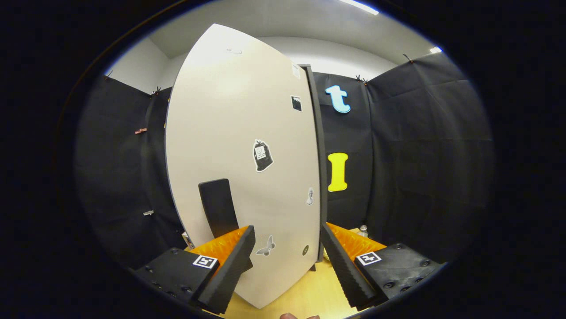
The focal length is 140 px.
From the look of it, pixel (348, 116) is 101.7 centimetres from the camera.
In this image, the depth of pixel (342, 189) is roughly 105.2 centimetres.
The distance between the lens and pixel (376, 190) is 101.9 centimetres.
Pixel (346, 82) lies at roughly 101.7 centimetres from the camera.
Pixel (346, 82) and pixel (326, 164) are 87.9 centimetres apart.
From pixel (342, 189) to pixel (348, 116) it is 66.1 centimetres.
From the lens, pixel (326, 164) is about 101.9 centimetres away.
